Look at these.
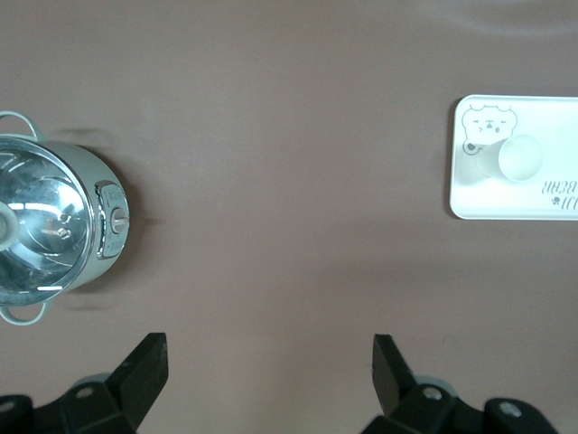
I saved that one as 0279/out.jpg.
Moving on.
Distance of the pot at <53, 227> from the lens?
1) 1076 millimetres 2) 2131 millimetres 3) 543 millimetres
3) 543 millimetres
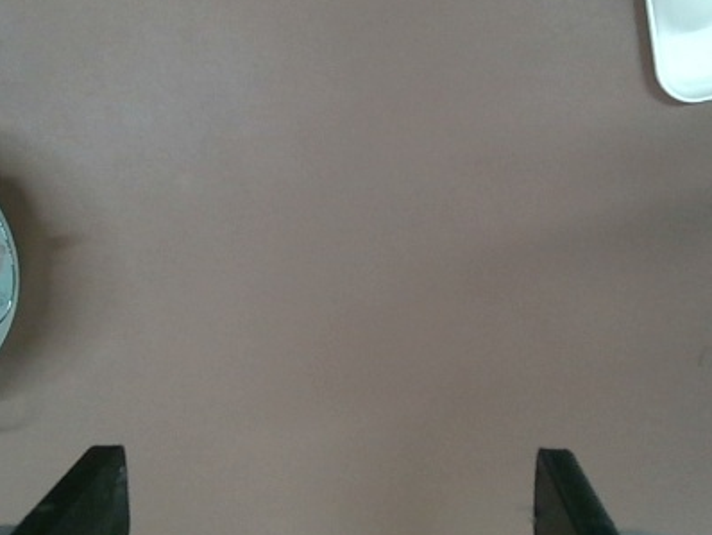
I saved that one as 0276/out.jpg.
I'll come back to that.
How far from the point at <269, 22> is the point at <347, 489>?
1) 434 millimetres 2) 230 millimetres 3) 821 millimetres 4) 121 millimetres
1) 434 millimetres
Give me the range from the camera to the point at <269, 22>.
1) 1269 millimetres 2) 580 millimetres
2) 580 millimetres
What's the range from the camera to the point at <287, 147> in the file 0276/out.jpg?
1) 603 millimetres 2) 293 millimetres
1) 603 millimetres
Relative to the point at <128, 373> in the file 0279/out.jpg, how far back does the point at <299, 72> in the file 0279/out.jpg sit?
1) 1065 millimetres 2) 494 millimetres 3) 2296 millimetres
2) 494 millimetres
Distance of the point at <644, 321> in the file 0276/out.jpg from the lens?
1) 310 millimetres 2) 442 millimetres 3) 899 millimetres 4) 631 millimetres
4) 631 millimetres
